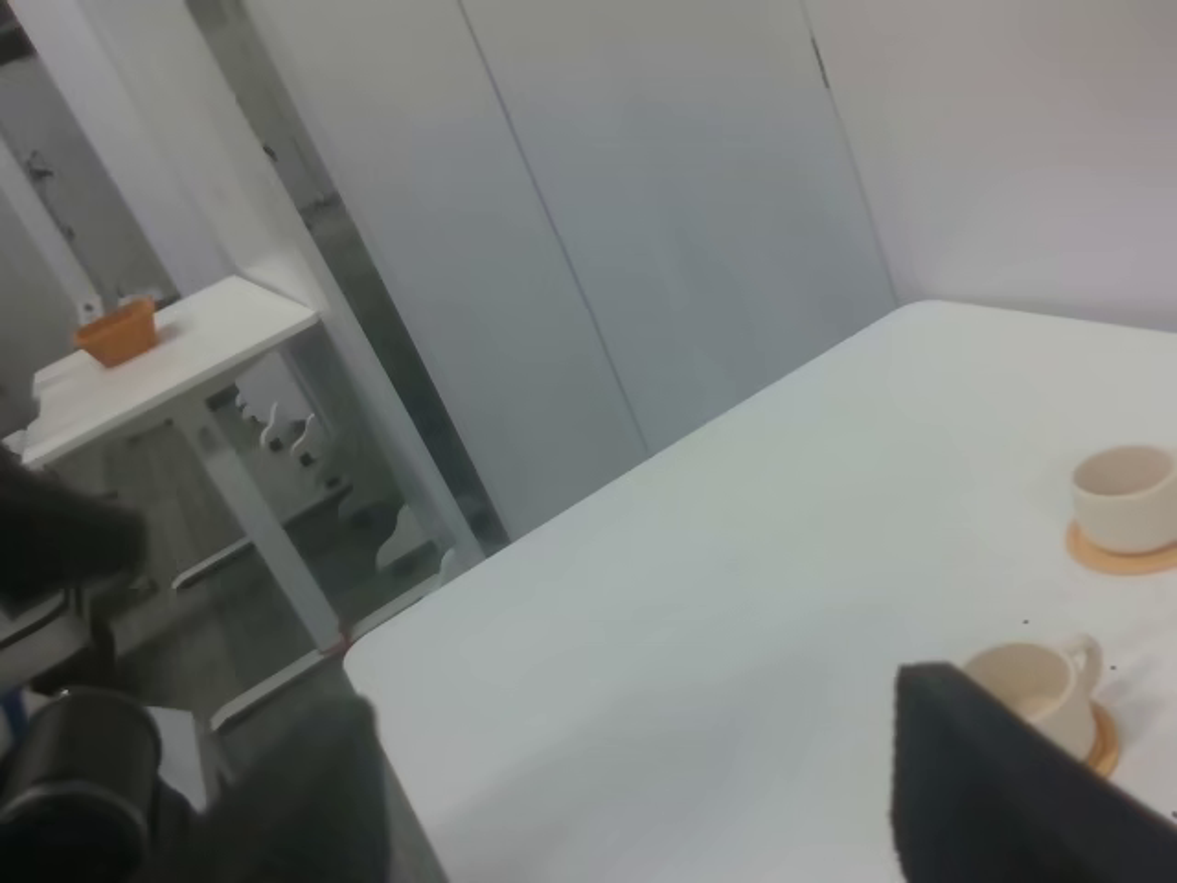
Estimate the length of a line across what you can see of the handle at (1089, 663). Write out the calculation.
Physical size ~ 2.1 cm
Opposite edges: (1075, 637), (1098, 679)
Size in pixels = sqrt((1098 - 1075)**2 + (679 - 637)**2) = 48 px
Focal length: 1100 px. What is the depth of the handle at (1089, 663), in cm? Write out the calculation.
Depth = focal length * physical size / size in pixels = 1100 * 2.1 / 48 = 48.1 cm
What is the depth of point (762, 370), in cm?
116.1
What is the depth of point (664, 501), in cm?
82.6
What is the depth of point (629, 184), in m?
1.140
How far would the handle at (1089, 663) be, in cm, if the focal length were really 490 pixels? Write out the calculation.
Depth = focal length * physical size / size in pixels = 490 * 2.1 / 48 = 21.4 cm
